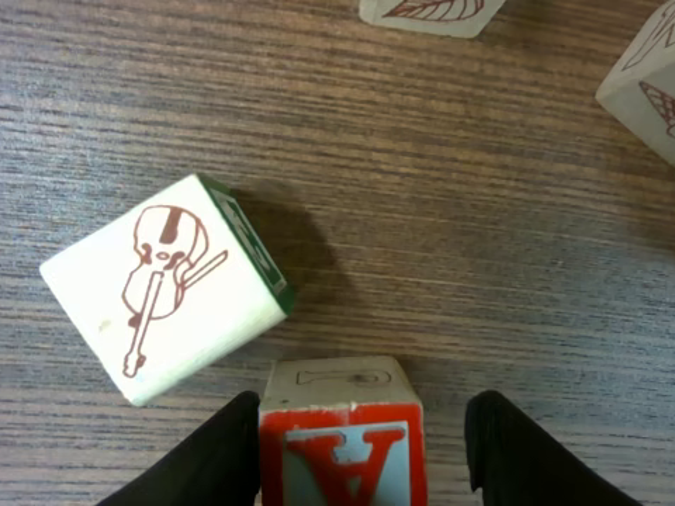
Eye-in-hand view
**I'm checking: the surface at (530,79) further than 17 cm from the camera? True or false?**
False.

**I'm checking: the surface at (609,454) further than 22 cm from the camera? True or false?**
False.

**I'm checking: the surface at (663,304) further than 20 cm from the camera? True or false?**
False.

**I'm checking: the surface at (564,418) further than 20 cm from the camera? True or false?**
False.

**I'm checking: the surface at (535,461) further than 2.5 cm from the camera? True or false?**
True.

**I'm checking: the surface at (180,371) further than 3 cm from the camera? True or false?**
True.

